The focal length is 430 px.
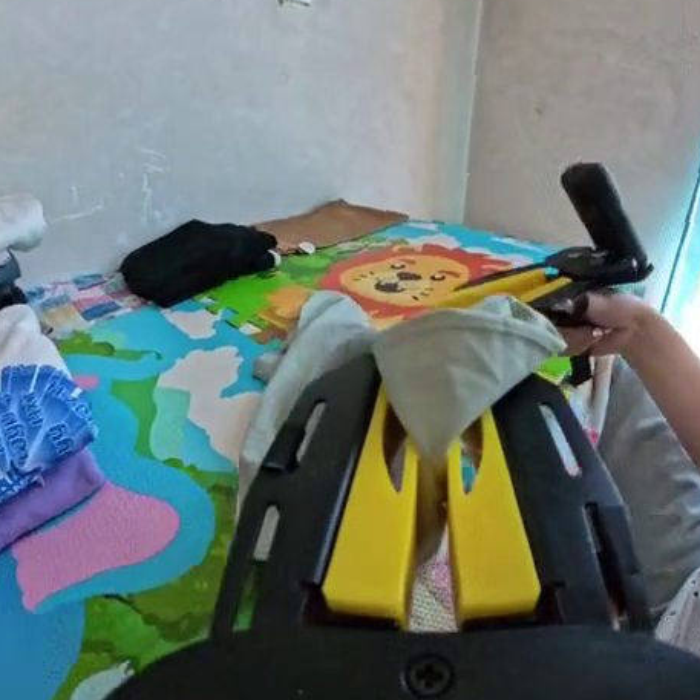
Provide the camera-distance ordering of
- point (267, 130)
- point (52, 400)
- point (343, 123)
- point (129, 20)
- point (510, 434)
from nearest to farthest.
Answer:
point (510, 434) → point (52, 400) → point (129, 20) → point (267, 130) → point (343, 123)

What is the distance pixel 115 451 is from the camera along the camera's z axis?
530 mm

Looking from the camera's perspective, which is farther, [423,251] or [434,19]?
[434,19]

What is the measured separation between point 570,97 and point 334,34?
1.181 m

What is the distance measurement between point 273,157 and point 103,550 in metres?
1.314

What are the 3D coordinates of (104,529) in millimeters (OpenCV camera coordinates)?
(-275, 192, 421)

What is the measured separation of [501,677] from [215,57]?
144.7 cm

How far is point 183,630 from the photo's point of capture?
0.327 meters

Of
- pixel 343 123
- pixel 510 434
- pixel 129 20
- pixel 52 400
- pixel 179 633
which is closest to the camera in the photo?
pixel 510 434

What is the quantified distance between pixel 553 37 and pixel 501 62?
1.021ft

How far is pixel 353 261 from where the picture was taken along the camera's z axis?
1.078 metres

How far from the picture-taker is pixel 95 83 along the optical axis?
0.902 meters

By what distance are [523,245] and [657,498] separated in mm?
816

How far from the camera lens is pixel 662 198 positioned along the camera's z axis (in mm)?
1566

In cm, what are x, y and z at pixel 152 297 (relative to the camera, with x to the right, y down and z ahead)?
(-44.8, -11.2, 93.5)

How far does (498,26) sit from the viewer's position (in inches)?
69.16

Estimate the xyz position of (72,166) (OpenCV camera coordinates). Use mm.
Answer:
(-742, -455, 963)

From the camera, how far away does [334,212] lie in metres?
1.524

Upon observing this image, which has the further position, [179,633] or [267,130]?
[267,130]

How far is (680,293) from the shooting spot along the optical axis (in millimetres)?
1692

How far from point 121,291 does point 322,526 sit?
44.37 inches

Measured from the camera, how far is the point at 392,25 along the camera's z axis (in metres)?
1.472

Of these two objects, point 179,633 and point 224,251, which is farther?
point 224,251
